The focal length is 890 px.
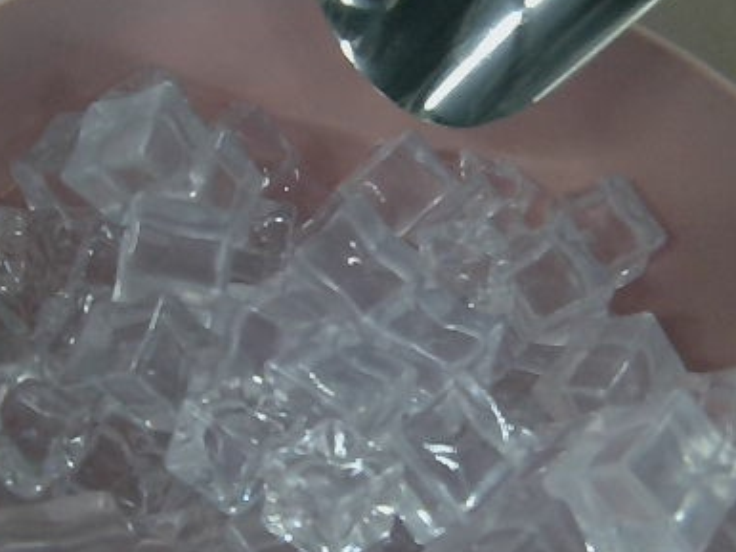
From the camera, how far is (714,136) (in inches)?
8.46

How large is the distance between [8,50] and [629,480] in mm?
162

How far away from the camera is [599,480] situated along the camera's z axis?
0.168m

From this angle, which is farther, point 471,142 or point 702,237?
point 471,142

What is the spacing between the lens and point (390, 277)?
0.692ft

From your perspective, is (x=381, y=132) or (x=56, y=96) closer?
(x=56, y=96)

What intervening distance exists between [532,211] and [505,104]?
42mm

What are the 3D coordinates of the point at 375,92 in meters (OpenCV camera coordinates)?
(0.002, -0.050, 0.247)

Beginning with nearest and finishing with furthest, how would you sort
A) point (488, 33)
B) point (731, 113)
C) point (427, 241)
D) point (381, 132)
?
1. point (488, 33)
2. point (731, 113)
3. point (427, 241)
4. point (381, 132)

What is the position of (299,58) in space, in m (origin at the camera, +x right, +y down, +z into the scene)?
(-0.019, -0.059, 0.242)

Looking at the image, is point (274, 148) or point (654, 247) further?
point (274, 148)

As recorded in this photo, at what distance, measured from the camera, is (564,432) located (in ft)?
0.604

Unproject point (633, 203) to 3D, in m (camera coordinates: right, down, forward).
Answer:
(0.066, -0.018, 0.229)

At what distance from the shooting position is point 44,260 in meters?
0.199

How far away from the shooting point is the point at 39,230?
20.0 centimetres

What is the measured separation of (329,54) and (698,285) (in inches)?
4.40

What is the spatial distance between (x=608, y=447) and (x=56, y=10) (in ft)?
0.514

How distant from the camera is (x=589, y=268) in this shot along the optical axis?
0.220 m

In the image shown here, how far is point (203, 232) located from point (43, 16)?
0.063m

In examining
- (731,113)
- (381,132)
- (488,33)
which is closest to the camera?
(488,33)

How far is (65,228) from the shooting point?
20.5cm

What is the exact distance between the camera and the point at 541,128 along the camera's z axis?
0.792ft

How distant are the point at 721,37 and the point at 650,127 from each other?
22.4 centimetres
